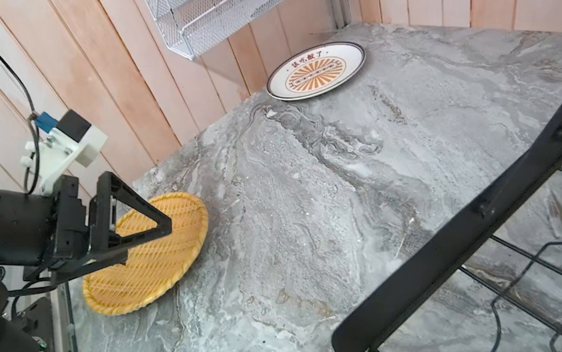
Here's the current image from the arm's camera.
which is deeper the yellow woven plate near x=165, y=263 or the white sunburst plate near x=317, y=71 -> The white sunburst plate
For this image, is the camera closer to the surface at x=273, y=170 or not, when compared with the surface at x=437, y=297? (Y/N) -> N
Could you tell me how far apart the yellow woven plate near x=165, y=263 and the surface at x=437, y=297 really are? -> 29.3 cm
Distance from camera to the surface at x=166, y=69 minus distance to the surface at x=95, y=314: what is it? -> 25.2 cm
